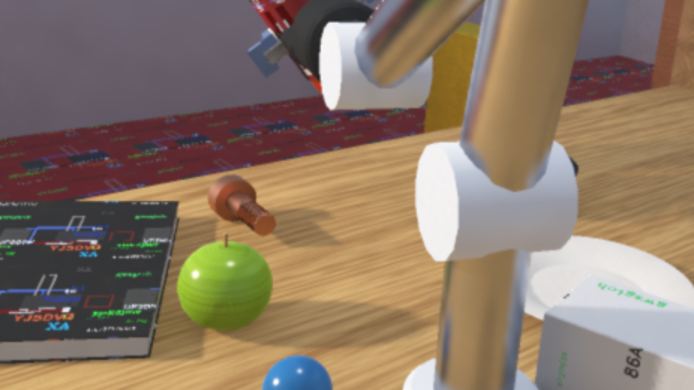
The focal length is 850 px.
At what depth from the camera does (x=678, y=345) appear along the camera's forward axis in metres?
0.437

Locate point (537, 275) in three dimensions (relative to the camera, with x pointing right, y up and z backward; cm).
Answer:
(15.3, -6.5, -67.0)

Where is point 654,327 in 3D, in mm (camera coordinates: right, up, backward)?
(170, -74, -454)

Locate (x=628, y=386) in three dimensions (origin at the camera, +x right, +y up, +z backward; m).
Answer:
(0.152, -0.103, -0.445)

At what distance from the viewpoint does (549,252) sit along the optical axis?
69.6cm

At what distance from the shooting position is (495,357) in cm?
43.8

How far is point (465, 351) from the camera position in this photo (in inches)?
17.30

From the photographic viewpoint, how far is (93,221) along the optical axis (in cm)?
70.9

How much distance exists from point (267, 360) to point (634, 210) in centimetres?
43.3

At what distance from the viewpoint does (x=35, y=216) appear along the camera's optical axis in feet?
2.342

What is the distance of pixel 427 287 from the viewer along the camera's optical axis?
655 mm

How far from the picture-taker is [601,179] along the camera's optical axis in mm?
896

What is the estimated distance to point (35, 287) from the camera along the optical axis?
606 mm
